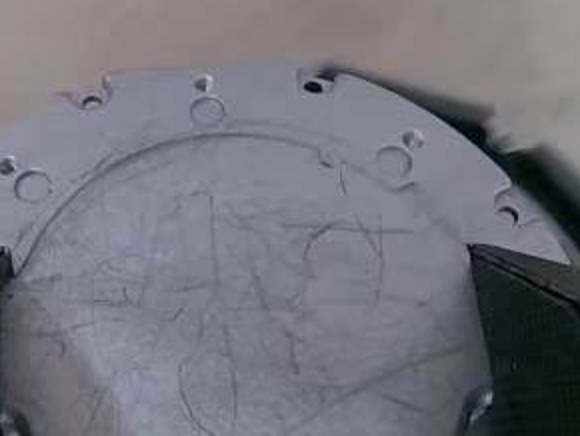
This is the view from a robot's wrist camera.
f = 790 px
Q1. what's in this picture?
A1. a round, scratched-up grey metal plate with small holes around its rim, with dark pieces at the sides and a blurry beige background.

Q2. How far apart are the point at (x=505, y=13) and the point at (x=245, y=383) in real space, point to point in centimetres?
A2. 12.0 cm

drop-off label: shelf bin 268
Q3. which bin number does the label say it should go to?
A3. it should go to bin 268.

